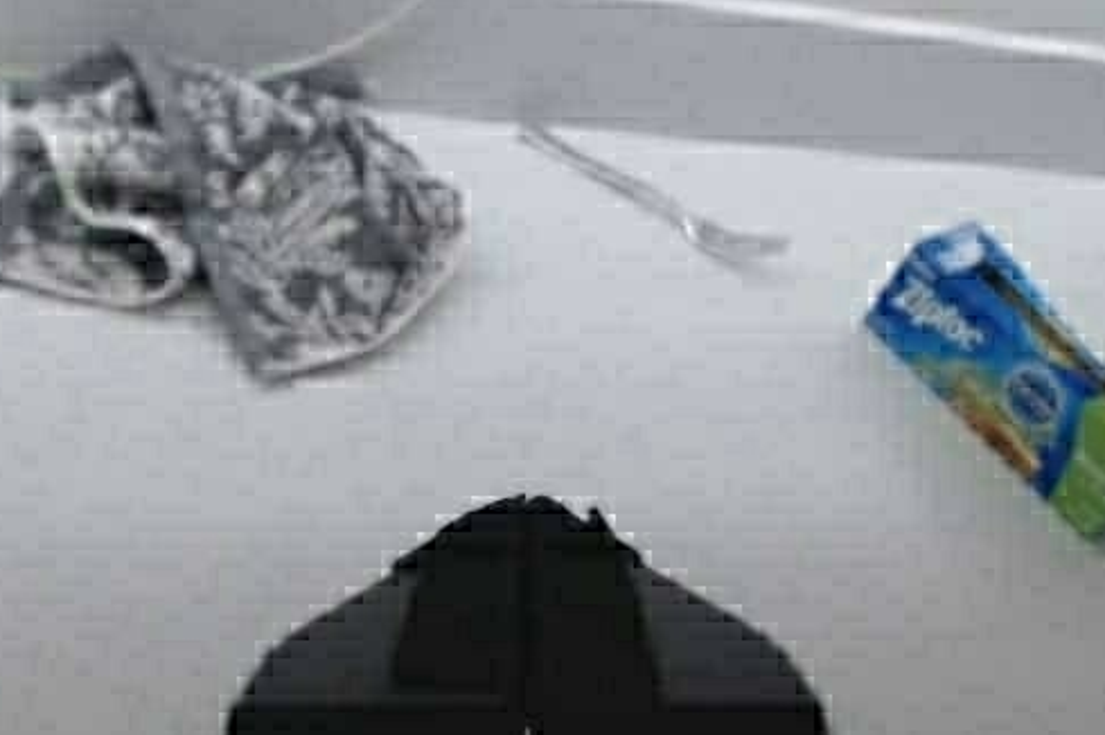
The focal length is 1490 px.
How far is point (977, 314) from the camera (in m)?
0.80
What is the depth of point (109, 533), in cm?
60.2
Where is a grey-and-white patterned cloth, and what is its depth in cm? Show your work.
Position in the image: (165, 176)
Edge pixels: (12, 165), (458, 258)
Span in pixels = √((458 - 12)² + (258 - 165)²) = 456 px
Physical span ≈ 21.4 cm
Distance = focal length · physical span / span in pixels = 1490 · 21.4 / 456 = 69.9 cm
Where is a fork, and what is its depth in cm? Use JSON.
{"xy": [736, 246], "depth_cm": 86.1}
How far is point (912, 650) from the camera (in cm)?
70.1
